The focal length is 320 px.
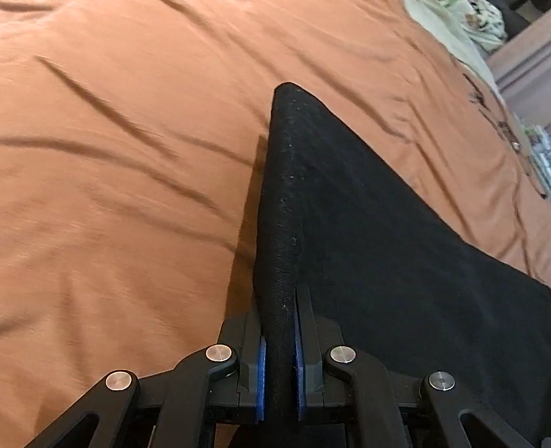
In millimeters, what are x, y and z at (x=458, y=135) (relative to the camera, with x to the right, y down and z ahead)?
(324, -152, 492)

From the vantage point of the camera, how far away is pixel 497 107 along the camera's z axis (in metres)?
0.798

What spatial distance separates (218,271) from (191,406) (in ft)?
0.392

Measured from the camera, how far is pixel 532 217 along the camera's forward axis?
59.6cm

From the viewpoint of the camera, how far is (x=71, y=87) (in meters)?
0.166

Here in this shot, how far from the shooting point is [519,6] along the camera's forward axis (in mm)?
1469

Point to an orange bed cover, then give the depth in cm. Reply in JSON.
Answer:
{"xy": [63, 155], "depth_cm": 15.1}

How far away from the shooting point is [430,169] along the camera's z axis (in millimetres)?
377

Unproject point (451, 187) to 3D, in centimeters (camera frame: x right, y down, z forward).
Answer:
(23.8, -4.7, 39.1)

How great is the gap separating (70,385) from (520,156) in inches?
41.62

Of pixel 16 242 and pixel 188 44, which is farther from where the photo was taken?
pixel 188 44

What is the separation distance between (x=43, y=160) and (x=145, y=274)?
8.7cm

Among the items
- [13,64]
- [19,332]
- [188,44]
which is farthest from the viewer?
[188,44]

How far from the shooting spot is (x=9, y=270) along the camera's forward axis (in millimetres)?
116

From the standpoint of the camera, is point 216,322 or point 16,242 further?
point 216,322

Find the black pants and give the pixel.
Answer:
(378,251)

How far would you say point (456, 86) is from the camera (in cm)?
56.8

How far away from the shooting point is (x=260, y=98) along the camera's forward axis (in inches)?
9.91

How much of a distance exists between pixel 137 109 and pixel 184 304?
0.125 meters
